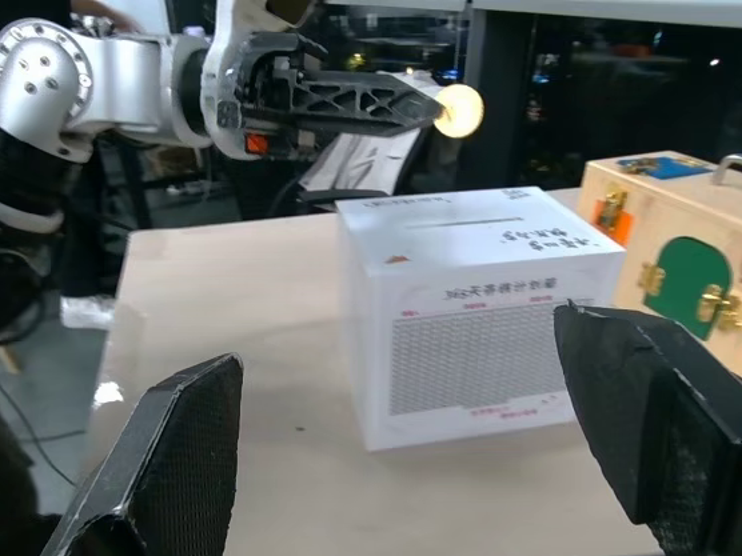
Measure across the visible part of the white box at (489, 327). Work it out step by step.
Physical span ≈ 18.2 cm
Edges: (476, 190), (500, 431)
Span in the image = √((500 - 476)² + (431 - 190)²) = 242 px
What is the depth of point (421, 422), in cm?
36.0
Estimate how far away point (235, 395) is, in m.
0.100
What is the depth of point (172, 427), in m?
0.072
